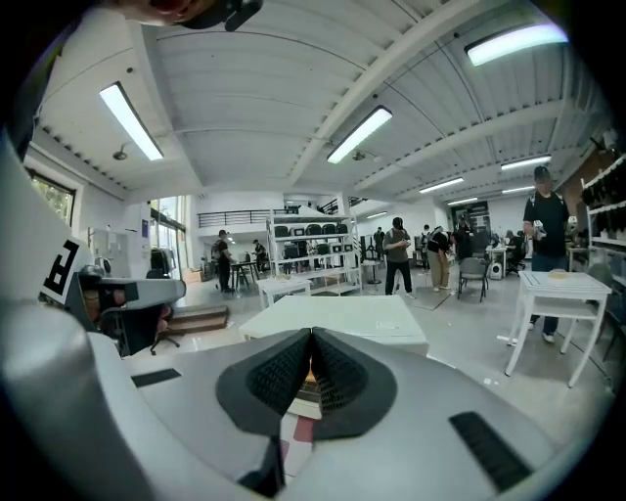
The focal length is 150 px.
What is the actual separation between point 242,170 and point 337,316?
3262mm

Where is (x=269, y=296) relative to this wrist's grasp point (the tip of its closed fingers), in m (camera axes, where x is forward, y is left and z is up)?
(1.549, 0.504, -0.431)

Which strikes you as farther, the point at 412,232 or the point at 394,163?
the point at 412,232

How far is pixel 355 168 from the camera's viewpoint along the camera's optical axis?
307.8cm

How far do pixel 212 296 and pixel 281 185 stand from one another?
324.6 cm

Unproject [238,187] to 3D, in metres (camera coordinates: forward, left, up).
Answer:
(2.789, 1.600, 1.442)

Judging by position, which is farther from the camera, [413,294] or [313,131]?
[413,294]

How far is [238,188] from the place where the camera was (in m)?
2.80

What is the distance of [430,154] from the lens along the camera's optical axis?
2.05 meters

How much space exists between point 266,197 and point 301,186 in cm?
191.4

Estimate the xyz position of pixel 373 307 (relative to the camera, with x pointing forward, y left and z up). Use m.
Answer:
(0.390, -0.171, -0.151)

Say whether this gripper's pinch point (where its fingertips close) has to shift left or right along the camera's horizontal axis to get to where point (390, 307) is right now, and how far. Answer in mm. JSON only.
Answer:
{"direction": "right", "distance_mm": 224}

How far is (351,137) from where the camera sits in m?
1.56

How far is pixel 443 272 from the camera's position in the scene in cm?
269.3

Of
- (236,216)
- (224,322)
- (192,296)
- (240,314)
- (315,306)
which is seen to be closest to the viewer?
(315,306)

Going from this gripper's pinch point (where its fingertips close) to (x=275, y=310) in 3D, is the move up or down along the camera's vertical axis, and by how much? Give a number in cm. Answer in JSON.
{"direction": "down", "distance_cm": 12.2}

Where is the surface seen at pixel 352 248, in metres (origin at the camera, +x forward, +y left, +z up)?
(3.522, -0.965, 0.163)

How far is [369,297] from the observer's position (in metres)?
0.46

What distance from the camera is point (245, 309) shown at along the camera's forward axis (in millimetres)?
2829

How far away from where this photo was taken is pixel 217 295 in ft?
11.11

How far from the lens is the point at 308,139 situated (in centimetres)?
200.0

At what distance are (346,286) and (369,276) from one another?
4.027ft

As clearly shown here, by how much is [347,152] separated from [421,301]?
298.2cm

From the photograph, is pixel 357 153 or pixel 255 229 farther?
pixel 255 229

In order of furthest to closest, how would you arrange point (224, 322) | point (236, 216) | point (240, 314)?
point (236, 216), point (240, 314), point (224, 322)

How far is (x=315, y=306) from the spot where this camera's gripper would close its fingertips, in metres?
0.36

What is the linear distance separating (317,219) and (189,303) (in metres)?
3.54
